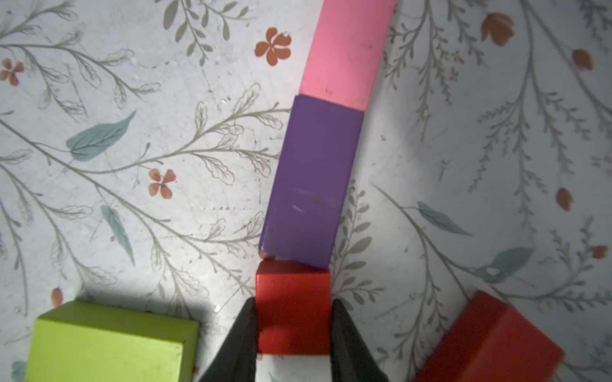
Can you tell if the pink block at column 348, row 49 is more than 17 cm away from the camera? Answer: Nope.
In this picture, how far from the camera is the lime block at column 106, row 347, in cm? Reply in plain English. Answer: Estimated at 8.3 cm.
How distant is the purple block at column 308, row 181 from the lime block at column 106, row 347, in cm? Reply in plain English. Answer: About 9.9 cm apart.
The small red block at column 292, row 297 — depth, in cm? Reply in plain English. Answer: The camera is 8.4 cm from the small red block at column 292, row 297.
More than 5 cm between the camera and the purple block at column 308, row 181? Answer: Yep.
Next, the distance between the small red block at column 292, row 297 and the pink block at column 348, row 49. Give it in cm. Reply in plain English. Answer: The distance is about 9.3 cm.
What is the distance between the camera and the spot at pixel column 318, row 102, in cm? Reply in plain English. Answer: Looks like 8.3 cm.
